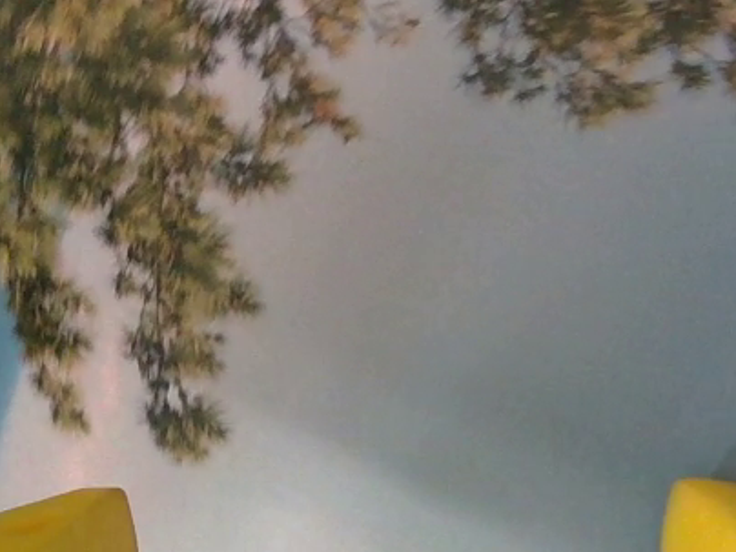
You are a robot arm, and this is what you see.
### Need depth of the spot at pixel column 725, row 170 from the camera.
0.088 m

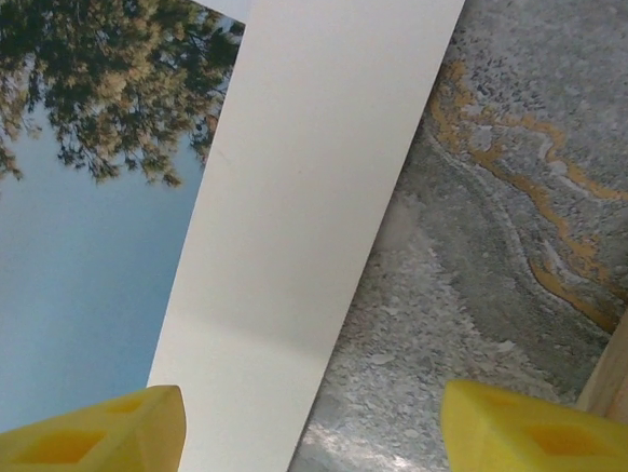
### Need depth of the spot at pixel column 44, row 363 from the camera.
0.147 m

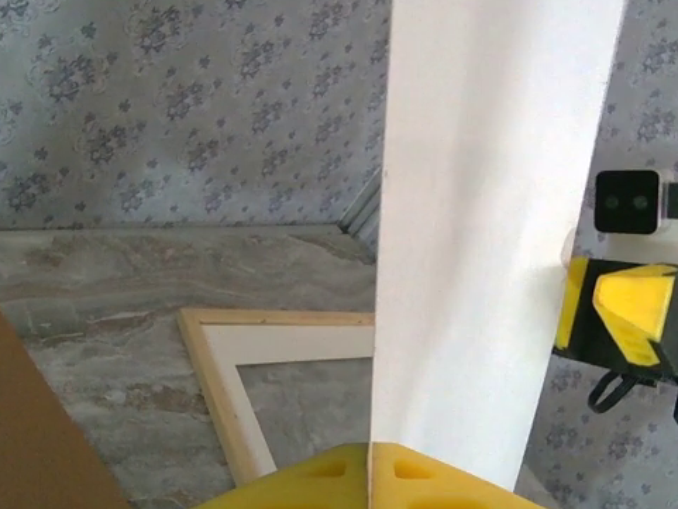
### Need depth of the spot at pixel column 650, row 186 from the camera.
0.329 m

